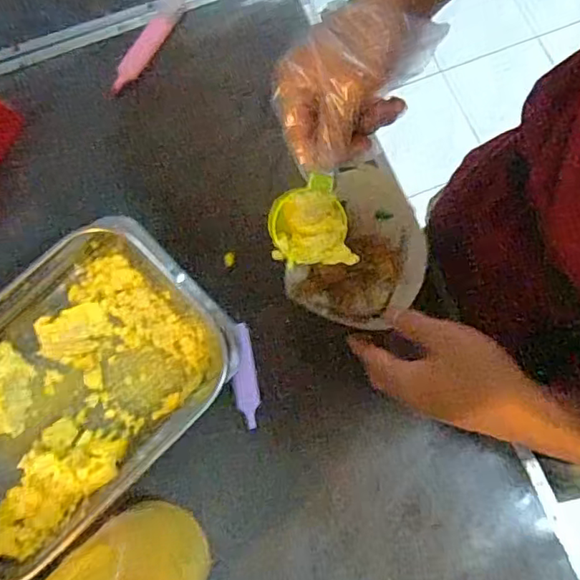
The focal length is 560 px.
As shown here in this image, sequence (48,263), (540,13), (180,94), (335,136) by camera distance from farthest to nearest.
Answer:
1. (540,13)
2. (180,94)
3. (48,263)
4. (335,136)

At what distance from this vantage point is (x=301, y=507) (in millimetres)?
562

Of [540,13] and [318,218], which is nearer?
[318,218]

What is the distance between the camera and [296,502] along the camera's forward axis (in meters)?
0.563

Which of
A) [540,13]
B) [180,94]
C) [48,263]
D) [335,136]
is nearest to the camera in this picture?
[335,136]

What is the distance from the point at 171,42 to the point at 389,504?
543mm

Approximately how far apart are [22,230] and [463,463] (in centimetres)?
51.2

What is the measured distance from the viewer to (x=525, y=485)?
565 mm

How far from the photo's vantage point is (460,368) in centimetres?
40.4

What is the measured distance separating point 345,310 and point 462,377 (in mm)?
161

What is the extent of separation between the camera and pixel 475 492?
1.860 feet

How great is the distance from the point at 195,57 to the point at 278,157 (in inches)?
5.91

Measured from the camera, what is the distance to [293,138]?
1.273 feet

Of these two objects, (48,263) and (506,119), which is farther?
(506,119)

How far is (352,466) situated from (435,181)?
1181 mm

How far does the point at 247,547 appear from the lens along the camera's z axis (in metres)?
0.550

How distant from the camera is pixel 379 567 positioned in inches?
22.01

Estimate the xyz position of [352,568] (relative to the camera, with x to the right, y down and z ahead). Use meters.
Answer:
(0.059, 0.263, 0.558)

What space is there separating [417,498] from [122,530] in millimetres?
279

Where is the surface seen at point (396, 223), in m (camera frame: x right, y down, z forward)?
(0.103, -0.066, 0.542)

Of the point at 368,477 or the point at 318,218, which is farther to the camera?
the point at 368,477

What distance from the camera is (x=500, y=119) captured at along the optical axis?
1645 mm

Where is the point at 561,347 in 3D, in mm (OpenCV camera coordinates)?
(188, 39, 400)
